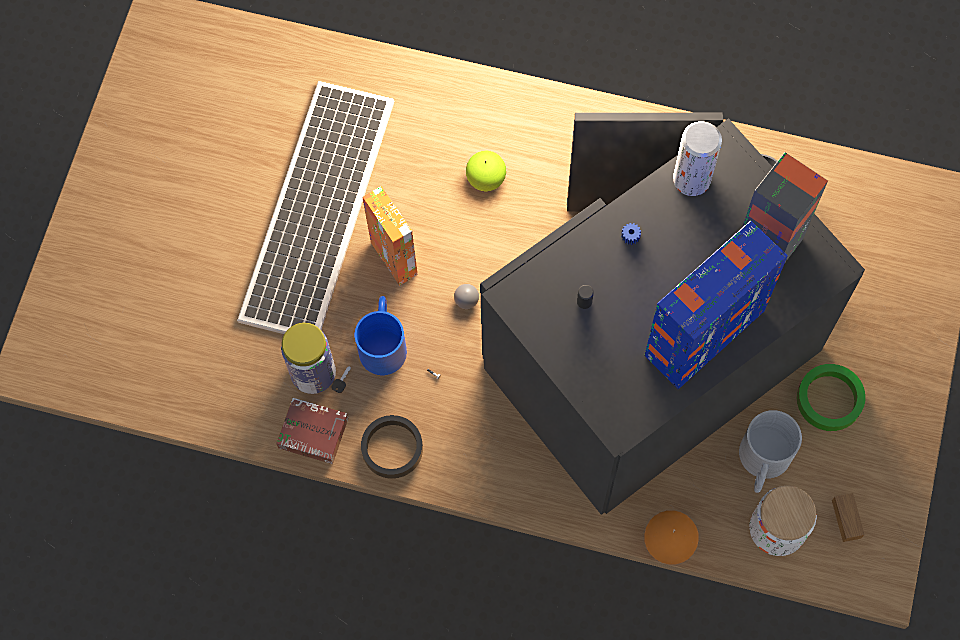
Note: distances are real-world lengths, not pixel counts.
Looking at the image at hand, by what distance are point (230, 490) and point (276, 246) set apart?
0.83m

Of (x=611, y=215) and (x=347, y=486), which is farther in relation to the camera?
(x=347, y=486)

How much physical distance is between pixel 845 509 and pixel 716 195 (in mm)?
526

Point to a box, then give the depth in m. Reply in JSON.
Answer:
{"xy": [390, 235], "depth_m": 2.531}

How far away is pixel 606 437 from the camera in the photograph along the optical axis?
2269 millimetres

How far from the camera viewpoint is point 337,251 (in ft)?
8.85

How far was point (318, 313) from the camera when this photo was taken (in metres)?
2.66

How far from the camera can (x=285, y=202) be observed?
8.951 ft

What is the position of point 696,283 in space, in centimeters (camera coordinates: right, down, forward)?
(27.0, -4.6, 212.5)

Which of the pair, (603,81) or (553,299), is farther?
(603,81)

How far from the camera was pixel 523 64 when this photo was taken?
3698 millimetres

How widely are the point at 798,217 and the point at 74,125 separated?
6.521 ft

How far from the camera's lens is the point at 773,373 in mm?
2525

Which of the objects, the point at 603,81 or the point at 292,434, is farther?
the point at 603,81

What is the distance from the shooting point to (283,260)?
2.69m

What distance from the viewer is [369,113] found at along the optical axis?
2.78m

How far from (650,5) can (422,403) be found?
1.46 meters

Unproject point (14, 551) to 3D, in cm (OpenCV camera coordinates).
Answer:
(-91.3, 45.4, 334.5)
